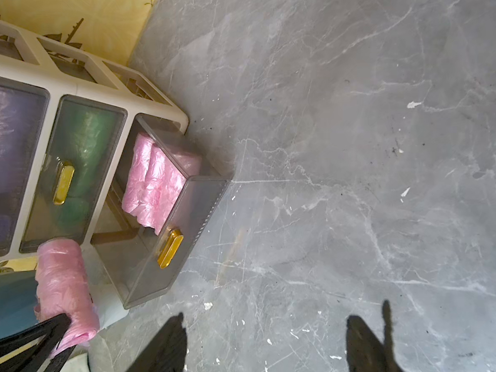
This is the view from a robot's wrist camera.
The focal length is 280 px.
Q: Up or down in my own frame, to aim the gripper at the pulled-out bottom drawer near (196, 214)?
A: Down
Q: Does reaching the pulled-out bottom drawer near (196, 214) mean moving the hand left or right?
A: Left
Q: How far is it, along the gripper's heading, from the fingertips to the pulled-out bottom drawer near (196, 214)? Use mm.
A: Around 210 mm
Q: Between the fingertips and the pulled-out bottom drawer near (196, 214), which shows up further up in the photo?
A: The pulled-out bottom drawer near (196, 214)
